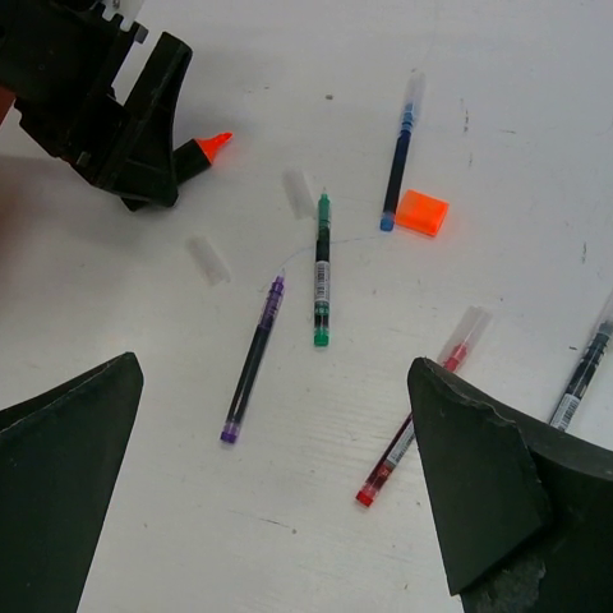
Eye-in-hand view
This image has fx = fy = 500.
- In the photo, does the purple pen at (230, 434) appear to the left of the hand? Reply YES or NO.
- YES.
- The orange cap at (423, 213) — left of the gripper or not? Reply YES or NO.
- NO.
- Give the straight-line distance between the blue pen at (416, 82) and the tool tip. Report lengths in cm.
- Approximately 34.4 cm.
